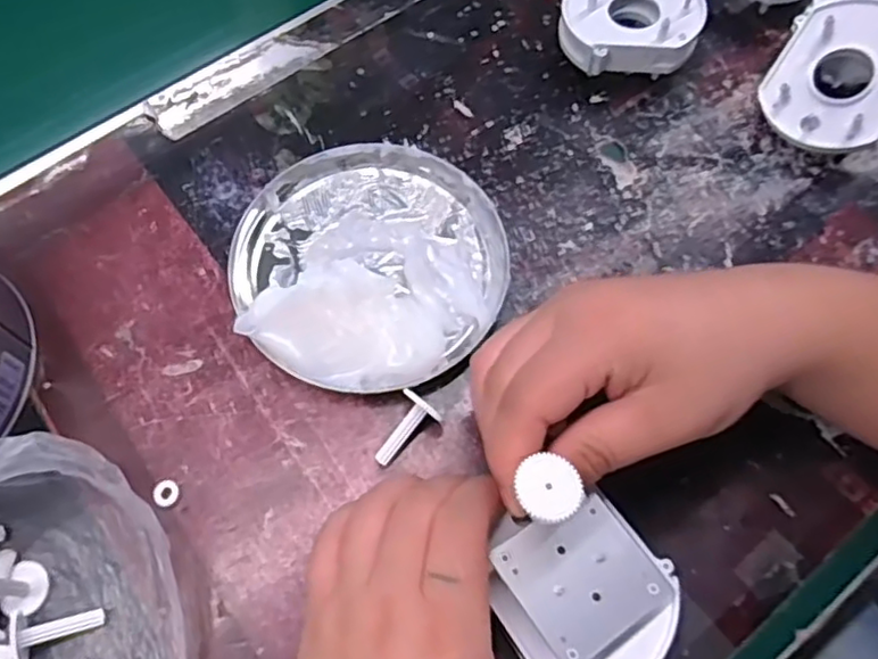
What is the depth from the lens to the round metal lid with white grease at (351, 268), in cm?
32.3
